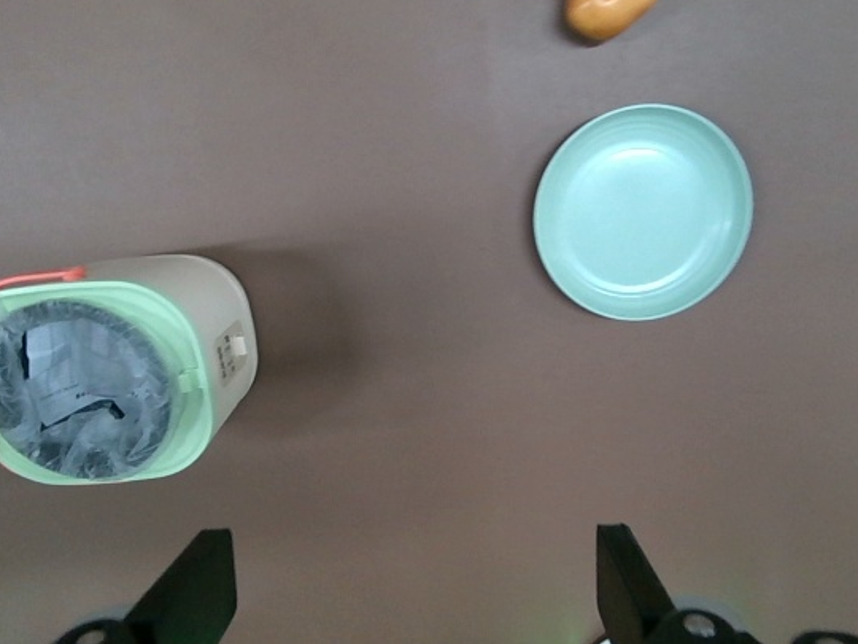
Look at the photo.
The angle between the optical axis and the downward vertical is 17 deg.
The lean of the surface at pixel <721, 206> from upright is 73 deg.
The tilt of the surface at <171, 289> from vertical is 4 deg.
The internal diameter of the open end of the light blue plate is 7.4 inches.
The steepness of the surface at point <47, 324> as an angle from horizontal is 10 deg.
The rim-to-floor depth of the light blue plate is 0.6 inches.
